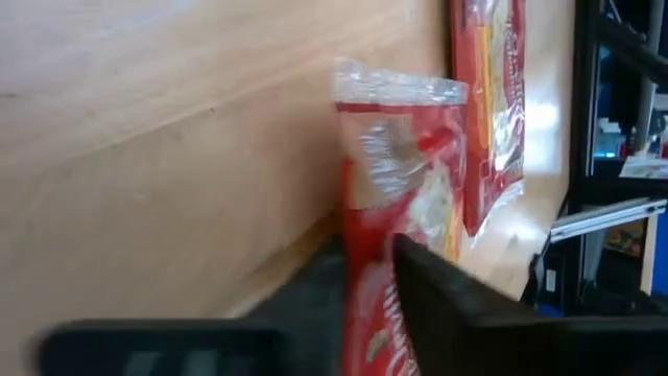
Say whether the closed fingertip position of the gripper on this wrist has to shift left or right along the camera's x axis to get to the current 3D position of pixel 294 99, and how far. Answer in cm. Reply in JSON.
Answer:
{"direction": "left", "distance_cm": 2.1}

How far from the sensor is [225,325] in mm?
35

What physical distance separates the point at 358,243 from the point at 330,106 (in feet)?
0.13

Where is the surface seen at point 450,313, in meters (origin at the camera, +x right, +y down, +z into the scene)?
(0.020, 0.022, 0.060)

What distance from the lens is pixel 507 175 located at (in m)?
0.24

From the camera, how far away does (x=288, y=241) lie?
0.09 metres

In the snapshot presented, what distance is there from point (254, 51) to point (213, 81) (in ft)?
0.04

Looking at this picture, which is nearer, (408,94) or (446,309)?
(446,309)

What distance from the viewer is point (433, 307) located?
67mm

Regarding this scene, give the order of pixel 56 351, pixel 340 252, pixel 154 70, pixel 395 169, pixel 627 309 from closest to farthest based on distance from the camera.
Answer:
pixel 56 351 → pixel 154 70 → pixel 340 252 → pixel 395 169 → pixel 627 309

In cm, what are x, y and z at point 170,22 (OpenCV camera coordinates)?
(-3.1, -3.1, 6.2)

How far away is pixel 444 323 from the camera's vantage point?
6.2 centimetres

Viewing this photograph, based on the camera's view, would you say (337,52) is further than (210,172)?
Yes

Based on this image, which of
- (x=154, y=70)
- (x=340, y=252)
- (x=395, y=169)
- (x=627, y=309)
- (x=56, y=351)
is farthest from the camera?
(x=627, y=309)

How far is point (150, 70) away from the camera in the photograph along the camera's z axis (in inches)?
2.40

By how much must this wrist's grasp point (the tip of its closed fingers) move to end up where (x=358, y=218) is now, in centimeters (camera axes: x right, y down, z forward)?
(-0.4, -1.1, -1.4)

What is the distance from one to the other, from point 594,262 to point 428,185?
580 mm

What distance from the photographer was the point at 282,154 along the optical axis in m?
0.08

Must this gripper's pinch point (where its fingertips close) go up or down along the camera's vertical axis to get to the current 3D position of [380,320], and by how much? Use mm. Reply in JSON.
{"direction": "down", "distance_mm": 22}

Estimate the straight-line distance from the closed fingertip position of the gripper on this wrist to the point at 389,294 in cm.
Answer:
1.6

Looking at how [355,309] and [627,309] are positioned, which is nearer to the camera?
[355,309]

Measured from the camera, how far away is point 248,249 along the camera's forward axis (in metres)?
0.08

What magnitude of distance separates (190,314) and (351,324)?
0.04 meters

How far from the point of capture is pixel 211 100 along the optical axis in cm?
7.0

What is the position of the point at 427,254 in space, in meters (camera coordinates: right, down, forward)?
(0.023, 0.016, 0.087)
